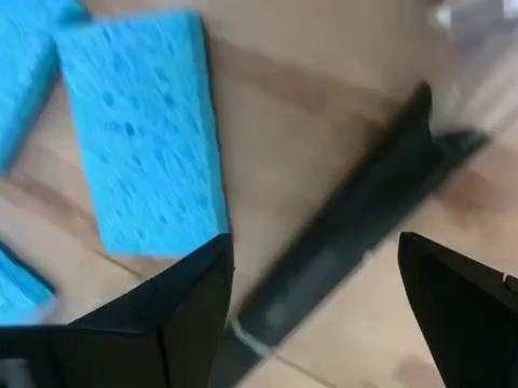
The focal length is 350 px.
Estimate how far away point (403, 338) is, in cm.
16.5
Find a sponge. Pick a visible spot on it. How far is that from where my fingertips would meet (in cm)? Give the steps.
Where the fingertips would meet: pixel (326, 253), depth ≈ 10.9 cm
Sponge: pixel (134, 59), depth ≈ 14.0 cm
Ahead = object depth - fingertip depth = 14.0 - 10.9 = 3.1 cm
Right of the fingertips ≈ -7.4 cm
Down from the fingertips ≈ -7.2 cm
Distance = √(ahead² + right² + down²) = √(3.1² + (-7.4)² + (-7.2)²) = 10.8 cm
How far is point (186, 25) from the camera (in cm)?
13.4
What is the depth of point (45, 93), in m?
0.17
